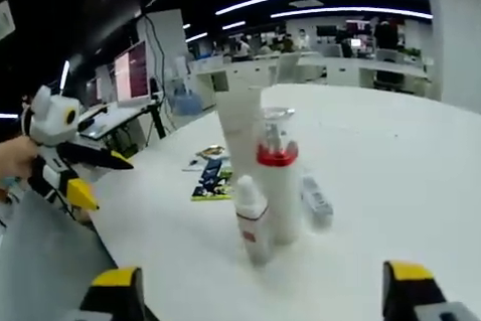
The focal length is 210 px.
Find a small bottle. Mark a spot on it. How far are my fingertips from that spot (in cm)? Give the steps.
Where the fingertips would meet: pixel (280, 259), depth ≈ 12.8 cm
Small bottle: pixel (250, 201), depth ≈ 19.5 cm
Forward = object depth - fingertip depth = 19.5 - 12.8 = 6.7 cm
Right of the fingertips ≈ -2.3 cm
Down from the fingertips ≈ -2.9 cm
Distance = √(forward² + right² + down²) = √(6.7² + (-2.3)² + (-2.9)²) = 7.7 cm
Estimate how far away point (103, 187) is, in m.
0.46
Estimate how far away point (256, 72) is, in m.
2.58
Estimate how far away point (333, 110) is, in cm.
67.4
